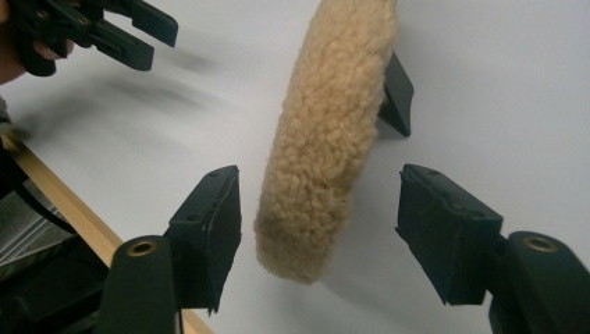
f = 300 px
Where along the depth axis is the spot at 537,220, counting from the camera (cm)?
Roughly 17.6 centimeters.

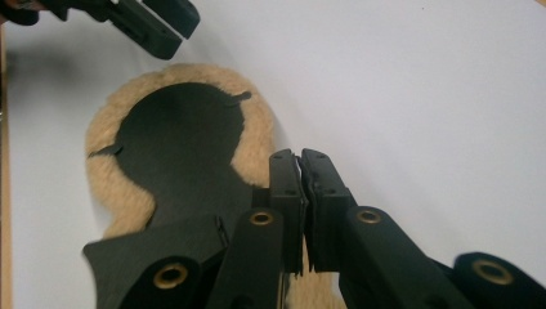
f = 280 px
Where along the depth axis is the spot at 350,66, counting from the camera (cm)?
Roughly 25.2 centimeters.

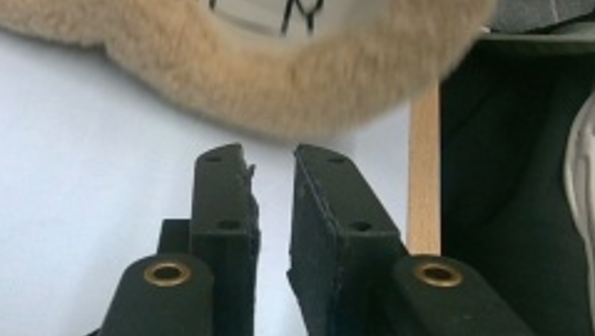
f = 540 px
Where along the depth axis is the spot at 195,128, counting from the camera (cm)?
Roughly 19.8 centimeters.

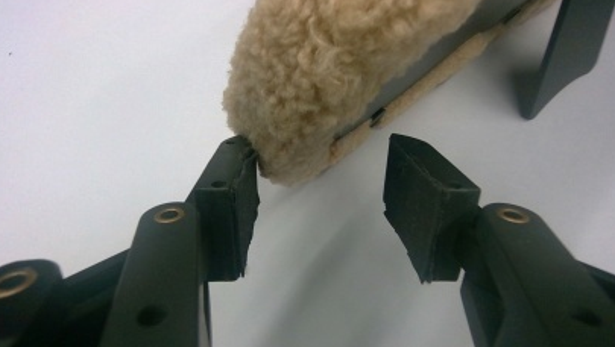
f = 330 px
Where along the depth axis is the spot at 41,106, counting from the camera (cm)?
Roughly 19.9 centimeters.

